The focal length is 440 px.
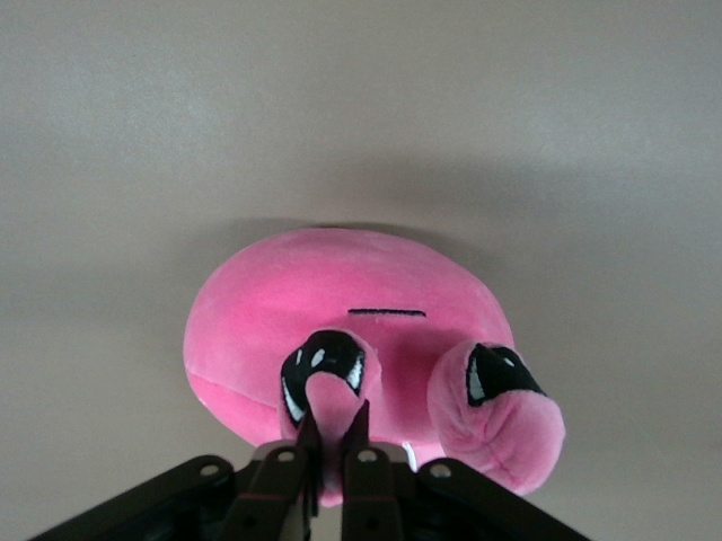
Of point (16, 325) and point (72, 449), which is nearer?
point (16, 325)

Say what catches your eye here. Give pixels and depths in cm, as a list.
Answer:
- toy (339,304): 19.3 cm

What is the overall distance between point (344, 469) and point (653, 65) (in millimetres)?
332

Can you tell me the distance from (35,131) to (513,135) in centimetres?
30.9

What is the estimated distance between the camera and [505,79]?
0.29 metres

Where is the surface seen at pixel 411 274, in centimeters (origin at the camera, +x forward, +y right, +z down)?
(20.2, 2.1, 0.0)

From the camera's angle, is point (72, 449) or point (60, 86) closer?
point (60, 86)

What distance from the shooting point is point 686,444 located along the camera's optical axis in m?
0.39

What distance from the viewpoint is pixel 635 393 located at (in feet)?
1.21

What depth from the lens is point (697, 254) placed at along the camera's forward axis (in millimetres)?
337

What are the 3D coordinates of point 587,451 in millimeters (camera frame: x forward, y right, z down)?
(381, 195, 155)

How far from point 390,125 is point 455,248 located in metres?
0.10

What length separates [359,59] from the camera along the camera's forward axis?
0.905 feet

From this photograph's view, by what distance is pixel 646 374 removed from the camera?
1.195 feet

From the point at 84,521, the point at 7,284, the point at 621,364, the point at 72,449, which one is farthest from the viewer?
the point at 621,364

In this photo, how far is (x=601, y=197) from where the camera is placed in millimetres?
317

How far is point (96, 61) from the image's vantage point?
0.26m

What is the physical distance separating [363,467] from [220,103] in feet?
0.80
